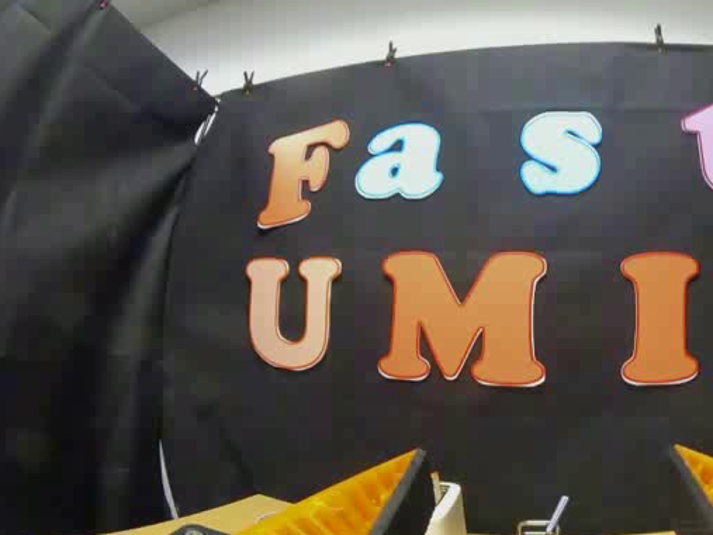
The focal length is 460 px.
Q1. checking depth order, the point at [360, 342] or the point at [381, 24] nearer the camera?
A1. The point at [360, 342]

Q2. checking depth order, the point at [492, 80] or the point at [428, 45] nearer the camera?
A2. The point at [492, 80]

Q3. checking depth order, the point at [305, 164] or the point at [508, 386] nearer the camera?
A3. The point at [508, 386]

